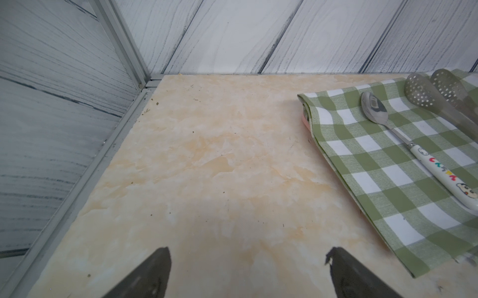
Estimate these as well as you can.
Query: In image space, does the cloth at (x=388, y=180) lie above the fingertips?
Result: yes
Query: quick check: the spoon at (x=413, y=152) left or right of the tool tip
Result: right
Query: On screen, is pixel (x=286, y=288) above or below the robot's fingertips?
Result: below
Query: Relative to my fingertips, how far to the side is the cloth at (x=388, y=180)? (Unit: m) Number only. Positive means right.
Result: 0.157
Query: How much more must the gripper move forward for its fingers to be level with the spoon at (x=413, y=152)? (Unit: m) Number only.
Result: 0.122
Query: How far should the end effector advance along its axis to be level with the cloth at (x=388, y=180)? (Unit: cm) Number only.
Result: 9.0
